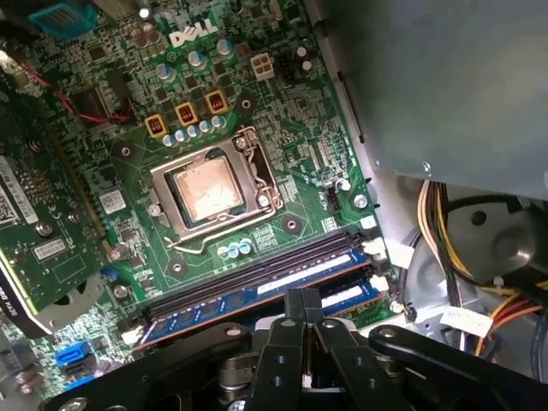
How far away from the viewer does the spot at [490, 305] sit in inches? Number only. 8.1
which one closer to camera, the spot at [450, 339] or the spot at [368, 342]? spot at [368, 342]
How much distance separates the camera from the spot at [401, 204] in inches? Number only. 8.4
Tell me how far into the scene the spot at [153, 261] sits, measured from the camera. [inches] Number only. 8.1
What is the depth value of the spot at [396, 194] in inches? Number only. 8.4
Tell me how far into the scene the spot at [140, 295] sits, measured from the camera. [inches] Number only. 8.3
